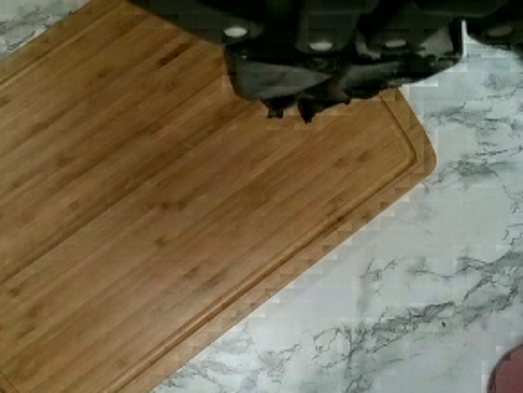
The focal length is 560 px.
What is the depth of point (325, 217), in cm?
45.3
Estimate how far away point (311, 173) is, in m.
0.457
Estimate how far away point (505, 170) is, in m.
0.473
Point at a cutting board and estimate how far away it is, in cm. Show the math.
Position in the image: (119, 224)
Opposite edges: (35, 40), (240, 314)
Span in the image = √((240 - 35)² + (314 - 40)²) = 342 px
True span ≈ 29.2 cm
Depth = focal length × true span / span in the image = 560 × 29.2 / 342 = 47.8 cm
